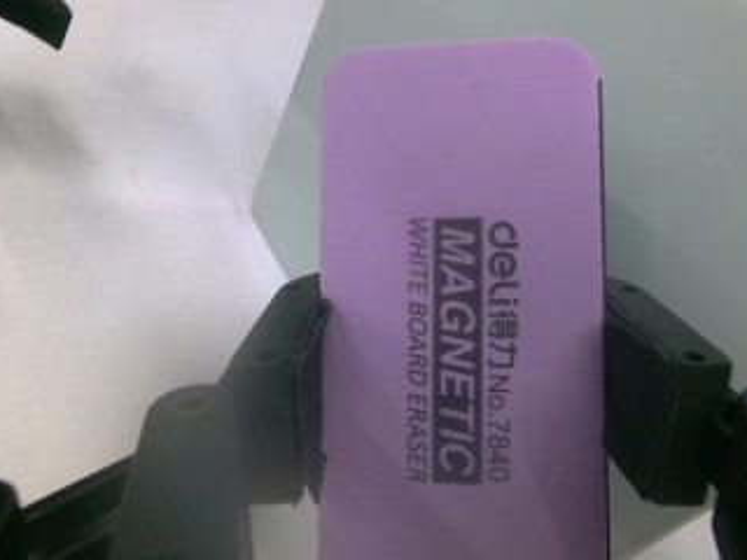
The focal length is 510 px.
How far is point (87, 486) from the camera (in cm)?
6.3
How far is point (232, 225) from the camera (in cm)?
25.4
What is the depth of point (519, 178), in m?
0.081
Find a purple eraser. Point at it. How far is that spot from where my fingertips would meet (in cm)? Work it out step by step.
Where the fingertips would meet: at (449, 318), depth ≈ 11.2 cm
Purple eraser: at (463, 232), depth ≈ 8.1 cm
Ahead = object depth - fingertip depth = 8.1 - 11.2 = -3.1 cm
Right of the fingertips ≈ 0.0 cm
Down from the fingertips ≈ -1.6 cm
Distance = √(ahead² + right² + down²) = √((-3.1)² + 0.0² + (-1.6)²) = 3.5 cm
